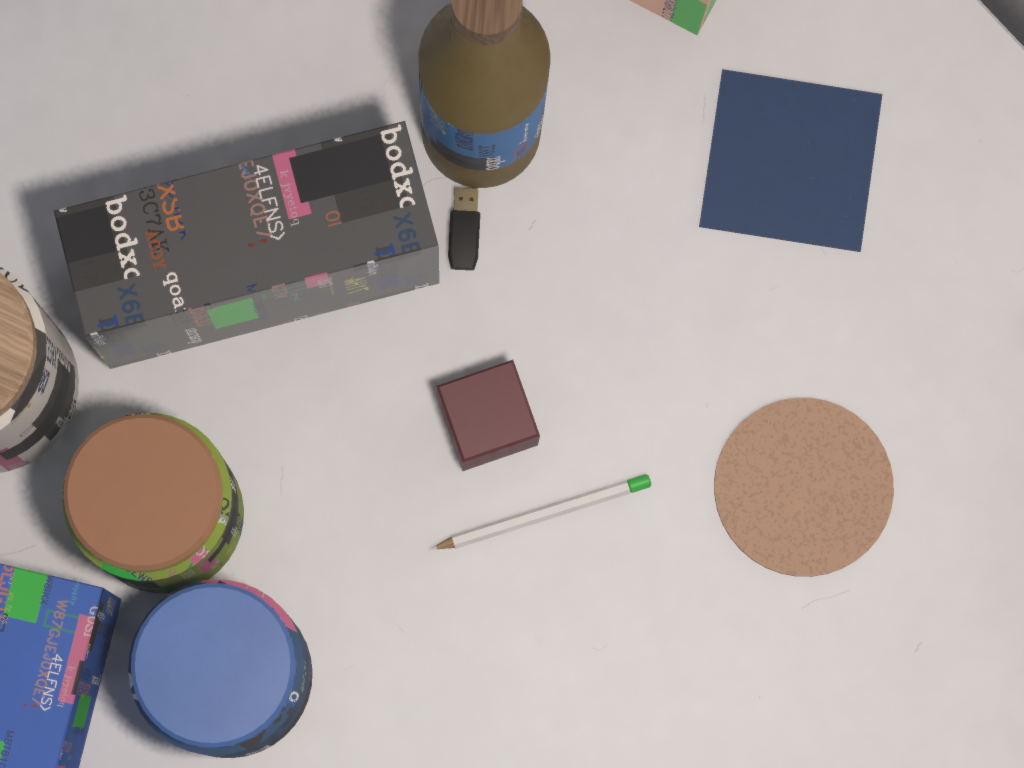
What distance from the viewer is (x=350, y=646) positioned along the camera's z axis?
54.18 inches

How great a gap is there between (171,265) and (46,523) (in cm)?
16.3

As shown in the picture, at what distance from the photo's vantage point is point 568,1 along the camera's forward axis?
1426 millimetres

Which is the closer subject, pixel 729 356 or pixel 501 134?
pixel 501 134

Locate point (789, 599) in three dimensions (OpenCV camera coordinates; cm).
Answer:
(13.6, 10.6, 138.4)

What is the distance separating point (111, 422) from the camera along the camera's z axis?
1.284 m

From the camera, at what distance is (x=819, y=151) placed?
1415 millimetres

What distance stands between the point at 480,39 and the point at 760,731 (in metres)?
0.387

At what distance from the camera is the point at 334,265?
4.278 feet

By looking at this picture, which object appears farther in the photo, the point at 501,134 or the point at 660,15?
the point at 660,15

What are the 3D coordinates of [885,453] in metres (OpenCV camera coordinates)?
(0.184, 0.034, 1.392)

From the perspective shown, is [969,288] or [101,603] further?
[969,288]

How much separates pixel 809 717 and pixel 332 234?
333 millimetres

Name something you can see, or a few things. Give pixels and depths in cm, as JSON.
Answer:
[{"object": "jar", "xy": [153, 502], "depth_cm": 127.8}, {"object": "tile", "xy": [791, 160], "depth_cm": 141.4}]

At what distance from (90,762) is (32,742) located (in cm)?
7.9

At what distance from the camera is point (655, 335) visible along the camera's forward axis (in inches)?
55.20

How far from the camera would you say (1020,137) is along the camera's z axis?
1421mm

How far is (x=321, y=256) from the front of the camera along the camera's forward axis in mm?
1304
